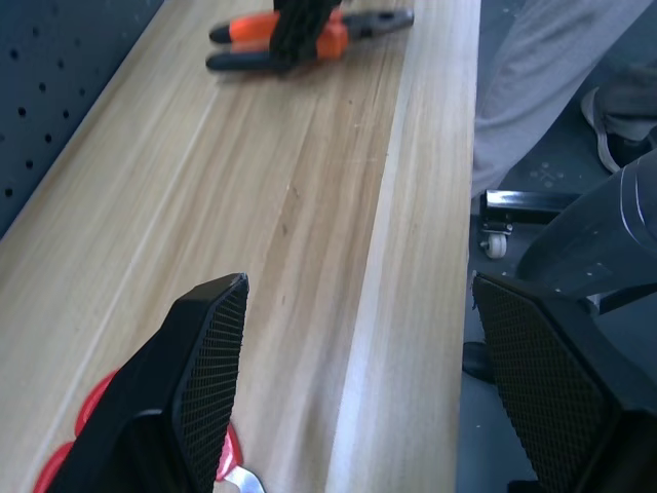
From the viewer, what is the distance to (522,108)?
0.78m

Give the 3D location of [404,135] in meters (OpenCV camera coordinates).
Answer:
(0.051, -0.074, 0.267)

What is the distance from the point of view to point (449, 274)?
8.59 inches

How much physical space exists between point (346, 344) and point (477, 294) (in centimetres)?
11.0

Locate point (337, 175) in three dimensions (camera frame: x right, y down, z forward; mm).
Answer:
(6, -46, 258)

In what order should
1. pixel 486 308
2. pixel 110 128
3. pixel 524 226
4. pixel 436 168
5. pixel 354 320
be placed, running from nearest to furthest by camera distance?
pixel 486 308 < pixel 354 320 < pixel 436 168 < pixel 110 128 < pixel 524 226

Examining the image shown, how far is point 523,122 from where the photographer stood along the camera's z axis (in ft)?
2.63

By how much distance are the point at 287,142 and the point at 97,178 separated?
13.6cm

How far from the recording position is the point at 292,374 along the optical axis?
0.662ft

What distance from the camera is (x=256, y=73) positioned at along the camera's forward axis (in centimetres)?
31.2

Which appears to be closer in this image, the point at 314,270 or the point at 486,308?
the point at 486,308

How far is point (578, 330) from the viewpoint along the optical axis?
0.228 feet

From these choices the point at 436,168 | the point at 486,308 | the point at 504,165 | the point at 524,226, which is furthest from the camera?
the point at 524,226

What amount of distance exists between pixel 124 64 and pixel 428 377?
0.34 meters

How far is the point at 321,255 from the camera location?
232 millimetres

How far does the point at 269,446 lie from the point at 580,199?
38.2cm

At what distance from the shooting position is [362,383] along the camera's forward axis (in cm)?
19.6

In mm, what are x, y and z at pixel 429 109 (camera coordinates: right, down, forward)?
(70, -95, 277)

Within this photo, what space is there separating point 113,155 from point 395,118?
0.662 feet

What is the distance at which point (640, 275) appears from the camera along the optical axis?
363 millimetres

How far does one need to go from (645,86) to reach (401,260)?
3.208ft

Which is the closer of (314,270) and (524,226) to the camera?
(314,270)
